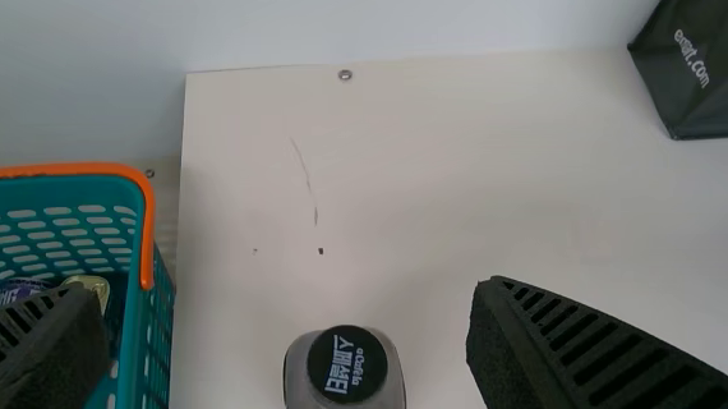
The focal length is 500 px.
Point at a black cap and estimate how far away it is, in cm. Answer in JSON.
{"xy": [345, 357], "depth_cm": 22.1}
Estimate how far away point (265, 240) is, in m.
0.437
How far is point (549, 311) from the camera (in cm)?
10.0
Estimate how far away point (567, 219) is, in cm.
44.0
